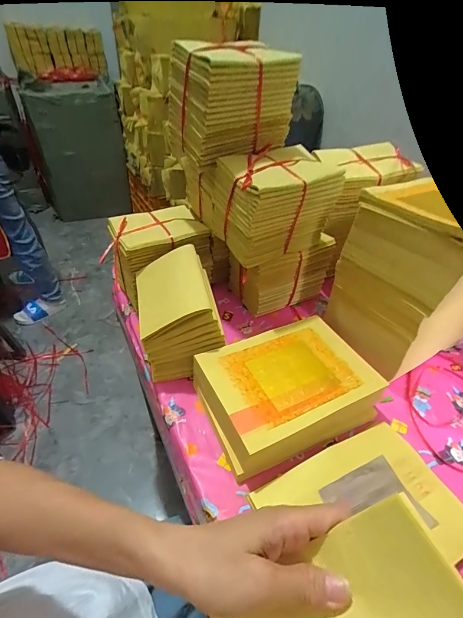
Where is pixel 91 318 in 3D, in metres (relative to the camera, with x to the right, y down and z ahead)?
(-0.696, 0.047, 1.630)

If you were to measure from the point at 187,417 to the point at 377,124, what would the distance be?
195.2cm

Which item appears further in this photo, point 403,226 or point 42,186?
point 42,186

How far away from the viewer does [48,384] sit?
53.22 inches

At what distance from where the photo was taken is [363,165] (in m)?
0.59

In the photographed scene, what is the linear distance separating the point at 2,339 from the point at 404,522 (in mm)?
1743

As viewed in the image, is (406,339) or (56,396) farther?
(56,396)

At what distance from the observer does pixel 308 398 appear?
0.43 meters

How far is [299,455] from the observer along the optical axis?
44.3 centimetres

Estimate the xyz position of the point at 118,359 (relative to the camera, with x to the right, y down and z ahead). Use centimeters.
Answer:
(-50.8, 22.7, 146.7)

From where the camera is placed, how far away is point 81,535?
0.786 ft

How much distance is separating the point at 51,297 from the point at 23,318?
6.03 inches

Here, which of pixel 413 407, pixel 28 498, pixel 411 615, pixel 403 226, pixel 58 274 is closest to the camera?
pixel 411 615

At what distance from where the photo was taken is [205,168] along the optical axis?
0.53 meters

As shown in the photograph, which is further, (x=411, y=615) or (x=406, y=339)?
(x=406, y=339)

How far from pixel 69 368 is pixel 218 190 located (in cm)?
120.9

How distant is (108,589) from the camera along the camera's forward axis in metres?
0.41

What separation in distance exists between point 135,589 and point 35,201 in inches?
93.26

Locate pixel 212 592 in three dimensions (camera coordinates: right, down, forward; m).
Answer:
(-0.011, 0.166, 0.190)

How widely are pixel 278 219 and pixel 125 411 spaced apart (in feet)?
3.51

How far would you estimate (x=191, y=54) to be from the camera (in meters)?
0.44

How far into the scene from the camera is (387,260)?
18.82 inches

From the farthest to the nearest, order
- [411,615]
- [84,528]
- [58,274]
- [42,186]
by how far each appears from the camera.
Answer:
[42,186]
[58,274]
[84,528]
[411,615]
